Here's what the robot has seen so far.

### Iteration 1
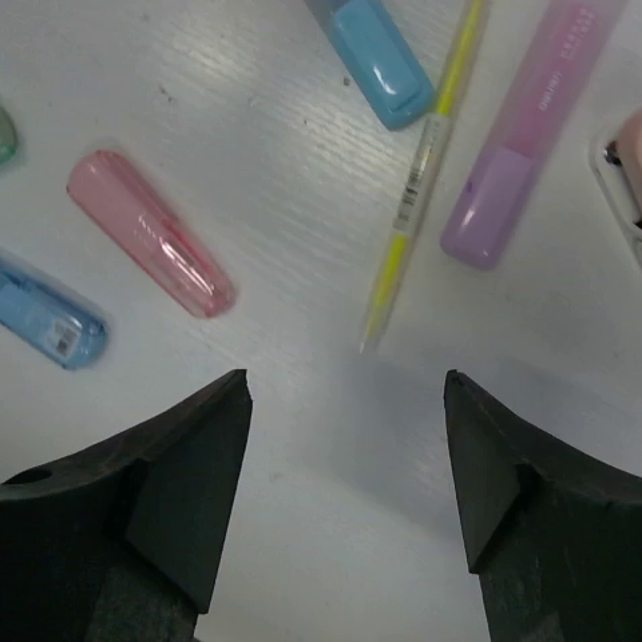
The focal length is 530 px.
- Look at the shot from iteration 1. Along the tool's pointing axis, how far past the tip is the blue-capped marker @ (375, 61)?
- Approximately 11.5 centimeters

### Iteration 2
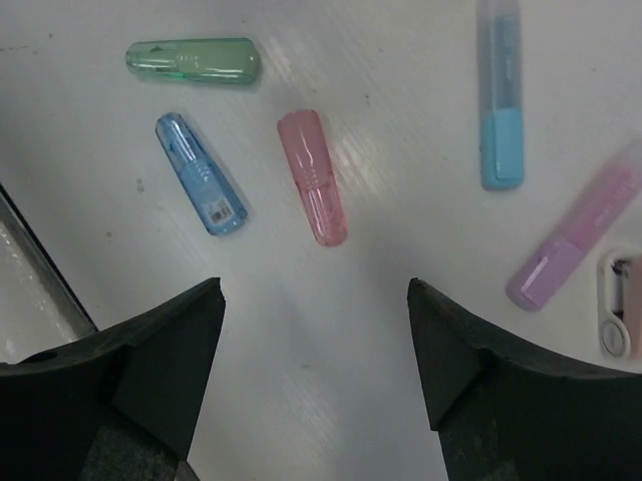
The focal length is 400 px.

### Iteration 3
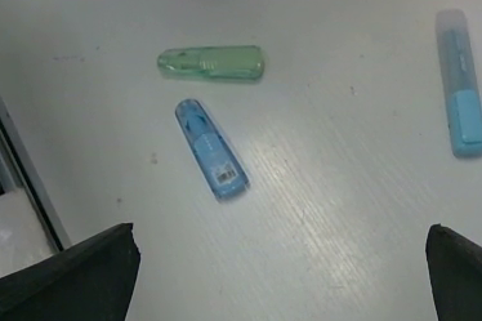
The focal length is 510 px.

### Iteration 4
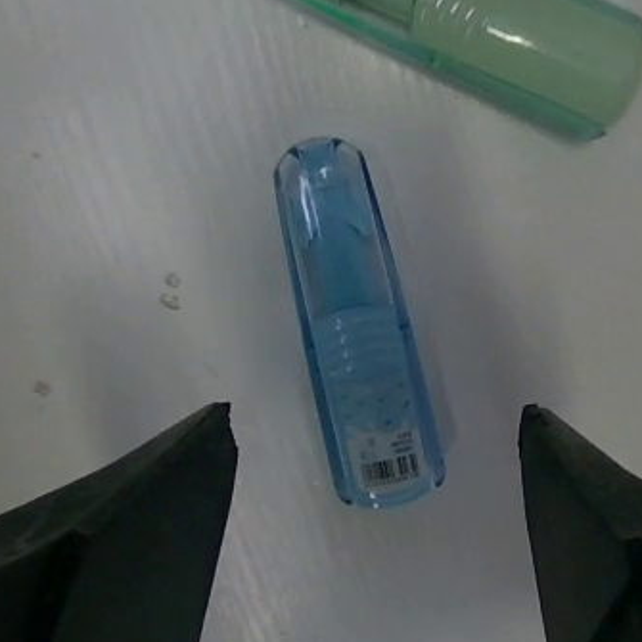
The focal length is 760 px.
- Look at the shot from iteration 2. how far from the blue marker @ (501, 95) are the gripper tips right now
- Approximately 16.9 centimeters
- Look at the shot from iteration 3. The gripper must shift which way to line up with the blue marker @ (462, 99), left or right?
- Right
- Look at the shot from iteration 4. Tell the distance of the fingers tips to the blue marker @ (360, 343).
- Approximately 2.2 centimeters
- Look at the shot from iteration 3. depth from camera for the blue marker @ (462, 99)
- Approximately 36.2 centimeters
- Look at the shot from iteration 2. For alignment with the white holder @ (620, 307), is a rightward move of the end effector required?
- Yes
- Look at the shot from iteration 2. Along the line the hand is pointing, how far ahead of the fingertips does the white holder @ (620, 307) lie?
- Approximately 3.8 centimeters
